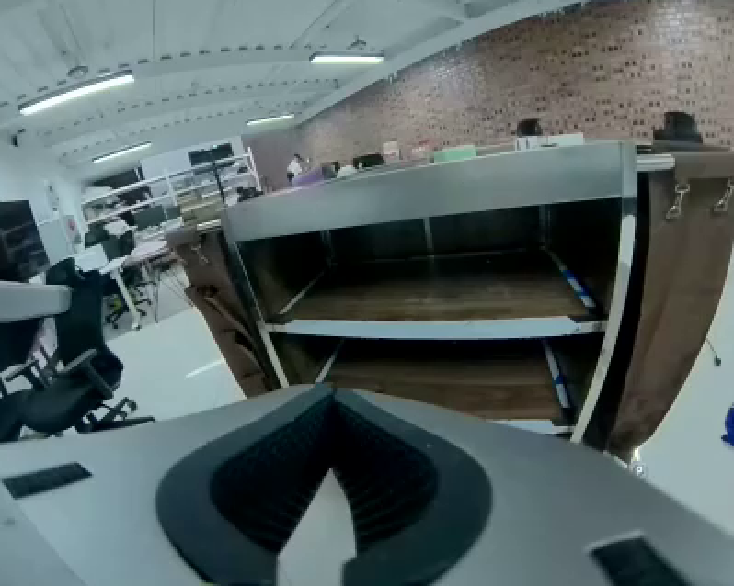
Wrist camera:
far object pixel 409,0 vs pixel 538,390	Pixel 409,0
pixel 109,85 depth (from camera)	148 cm
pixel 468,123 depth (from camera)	337 cm
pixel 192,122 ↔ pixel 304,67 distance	230 cm
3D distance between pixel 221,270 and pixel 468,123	399 cm
